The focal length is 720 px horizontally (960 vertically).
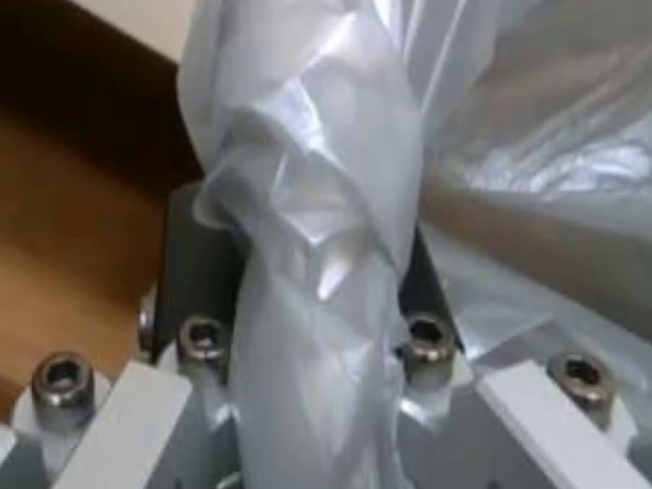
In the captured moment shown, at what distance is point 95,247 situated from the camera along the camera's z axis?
0.508 m

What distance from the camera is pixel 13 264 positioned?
458 millimetres

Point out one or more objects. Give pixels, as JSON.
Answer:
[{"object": "bag", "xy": [317, 448]}]

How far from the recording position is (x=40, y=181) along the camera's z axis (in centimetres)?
50.8

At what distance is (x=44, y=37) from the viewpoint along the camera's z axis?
582 millimetres
